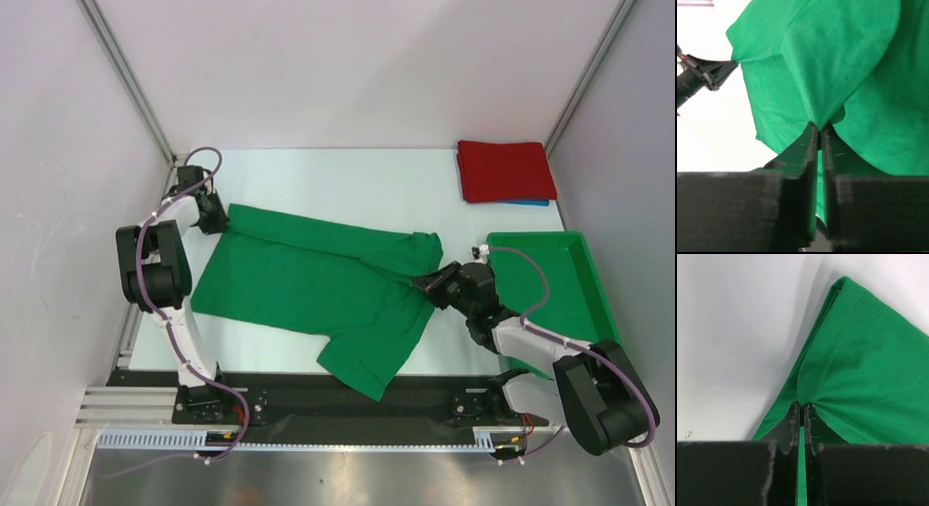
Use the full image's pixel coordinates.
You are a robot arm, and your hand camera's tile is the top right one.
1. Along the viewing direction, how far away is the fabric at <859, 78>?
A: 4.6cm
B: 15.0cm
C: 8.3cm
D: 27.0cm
B
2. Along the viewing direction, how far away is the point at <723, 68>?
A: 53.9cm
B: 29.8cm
A
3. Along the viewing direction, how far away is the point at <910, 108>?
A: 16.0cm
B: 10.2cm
A
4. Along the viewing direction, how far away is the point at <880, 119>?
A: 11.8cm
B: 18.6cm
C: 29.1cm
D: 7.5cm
B
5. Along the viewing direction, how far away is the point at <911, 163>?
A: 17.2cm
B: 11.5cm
A
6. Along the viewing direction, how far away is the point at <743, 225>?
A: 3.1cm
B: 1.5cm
A
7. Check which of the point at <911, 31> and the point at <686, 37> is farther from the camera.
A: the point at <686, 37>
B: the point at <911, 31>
A
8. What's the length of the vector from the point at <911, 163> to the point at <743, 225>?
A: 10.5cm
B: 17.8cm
B
